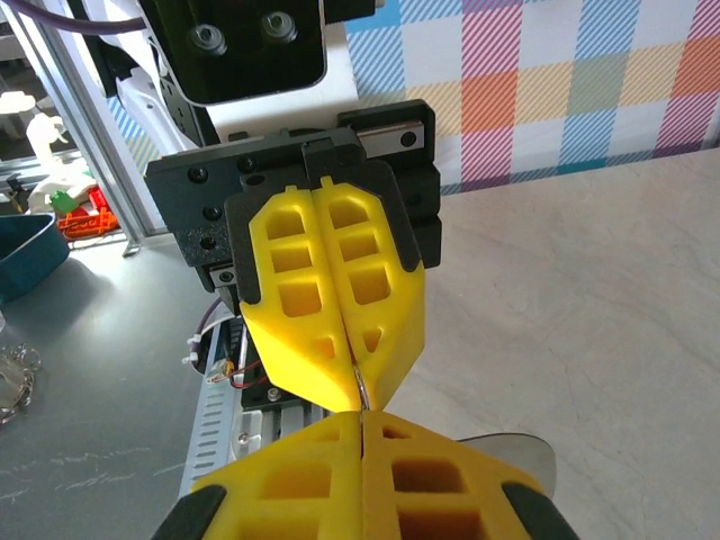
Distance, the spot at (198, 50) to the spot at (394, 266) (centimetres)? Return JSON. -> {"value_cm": 7.8}
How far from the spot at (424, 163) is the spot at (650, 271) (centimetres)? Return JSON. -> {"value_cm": 46.9}
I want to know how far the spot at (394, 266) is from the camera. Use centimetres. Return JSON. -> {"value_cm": 11.9}
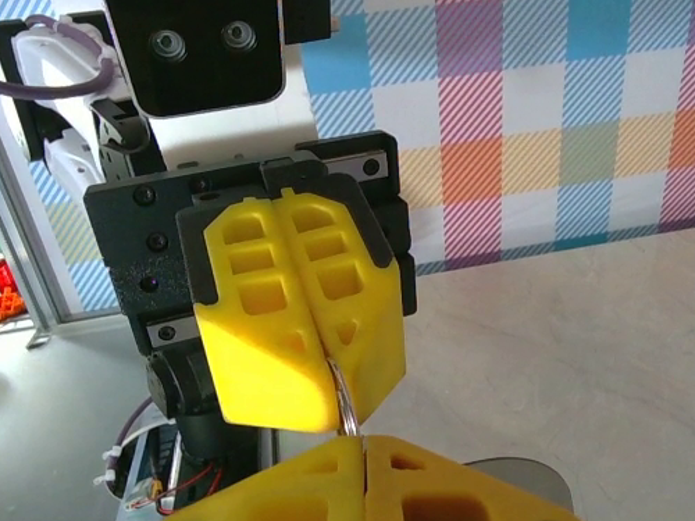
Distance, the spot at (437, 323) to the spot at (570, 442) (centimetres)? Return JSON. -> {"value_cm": 21.9}
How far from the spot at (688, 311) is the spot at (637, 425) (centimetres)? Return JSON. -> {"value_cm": 20.9}
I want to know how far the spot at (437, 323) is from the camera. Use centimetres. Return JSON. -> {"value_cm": 64.5}
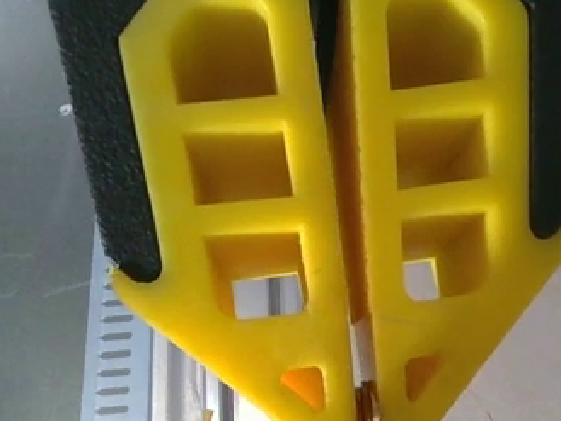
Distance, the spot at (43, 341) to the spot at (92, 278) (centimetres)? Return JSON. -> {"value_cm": 4.7}
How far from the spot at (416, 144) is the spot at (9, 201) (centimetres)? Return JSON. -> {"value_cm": 42.5}
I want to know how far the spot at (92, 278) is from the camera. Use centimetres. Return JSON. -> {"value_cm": 42.3}
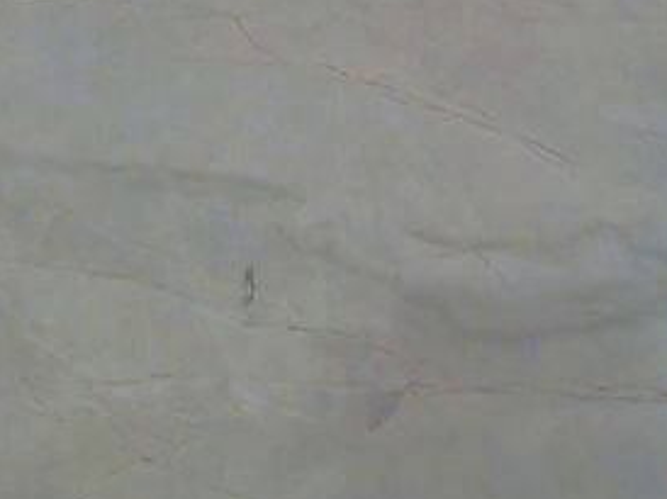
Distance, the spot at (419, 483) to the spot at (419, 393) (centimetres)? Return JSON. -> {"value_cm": 2.0}
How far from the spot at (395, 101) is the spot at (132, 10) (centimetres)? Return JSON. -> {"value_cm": 8.6}
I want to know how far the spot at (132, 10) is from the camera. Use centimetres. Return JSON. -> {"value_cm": 28.0}
